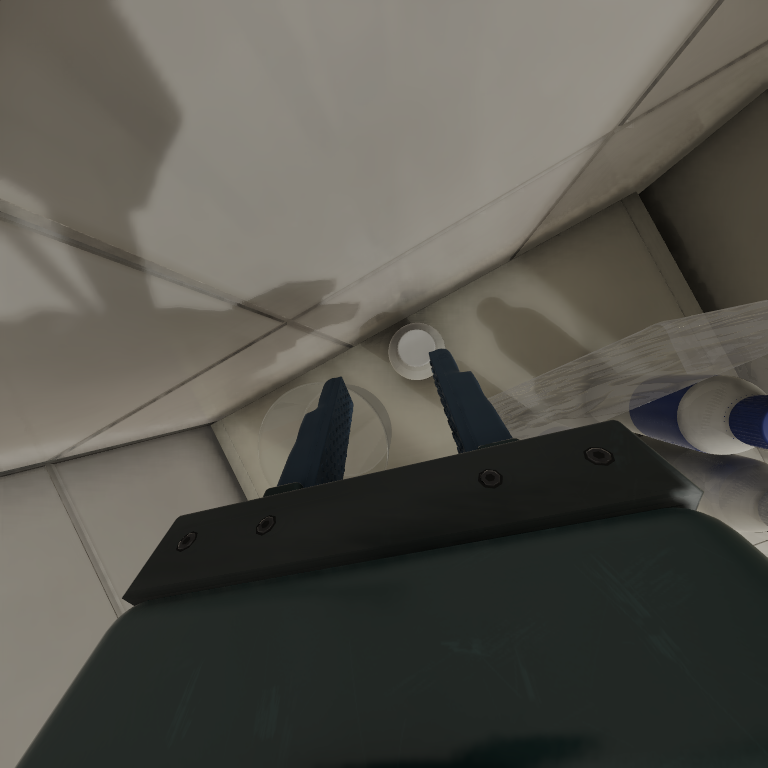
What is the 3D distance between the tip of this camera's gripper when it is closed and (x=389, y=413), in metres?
0.167

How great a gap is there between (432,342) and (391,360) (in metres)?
0.049

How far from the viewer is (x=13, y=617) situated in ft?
0.515

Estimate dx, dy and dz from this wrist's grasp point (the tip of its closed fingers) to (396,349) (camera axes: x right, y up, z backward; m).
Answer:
(0.008, 0.028, -0.091)

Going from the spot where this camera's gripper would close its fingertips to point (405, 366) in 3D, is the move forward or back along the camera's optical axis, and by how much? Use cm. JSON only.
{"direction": "forward", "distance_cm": 9.0}

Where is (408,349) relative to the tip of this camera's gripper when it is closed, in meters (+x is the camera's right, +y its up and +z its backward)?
(0.017, 0.025, -0.068)

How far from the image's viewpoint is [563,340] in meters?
0.289

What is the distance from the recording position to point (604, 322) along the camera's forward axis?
28.3cm

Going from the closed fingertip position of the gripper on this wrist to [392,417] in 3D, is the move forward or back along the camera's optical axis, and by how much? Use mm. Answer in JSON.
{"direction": "forward", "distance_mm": 162}

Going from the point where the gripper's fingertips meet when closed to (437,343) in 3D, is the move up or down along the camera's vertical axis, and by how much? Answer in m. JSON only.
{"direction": "up", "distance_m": 0.032}

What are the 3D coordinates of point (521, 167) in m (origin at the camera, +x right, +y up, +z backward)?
(0.067, 0.105, -0.135)

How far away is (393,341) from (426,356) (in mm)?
43

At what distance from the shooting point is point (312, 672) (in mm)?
38

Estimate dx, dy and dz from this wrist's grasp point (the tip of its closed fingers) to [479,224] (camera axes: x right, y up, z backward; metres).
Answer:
(0.057, 0.098, -0.023)

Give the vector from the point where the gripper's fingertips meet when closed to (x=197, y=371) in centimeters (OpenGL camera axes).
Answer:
(-12.2, 0.5, -2.5)

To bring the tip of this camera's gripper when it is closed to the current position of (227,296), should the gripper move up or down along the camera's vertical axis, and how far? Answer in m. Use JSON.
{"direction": "up", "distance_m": 0.035}

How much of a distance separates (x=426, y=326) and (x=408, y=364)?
47 millimetres

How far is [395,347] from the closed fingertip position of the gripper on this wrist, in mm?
97

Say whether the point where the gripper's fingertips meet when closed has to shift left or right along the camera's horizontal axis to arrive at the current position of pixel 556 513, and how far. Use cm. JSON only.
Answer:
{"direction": "right", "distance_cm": 2.6}

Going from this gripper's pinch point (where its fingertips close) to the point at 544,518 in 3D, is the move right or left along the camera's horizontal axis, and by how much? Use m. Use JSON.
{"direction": "right", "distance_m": 0.024}
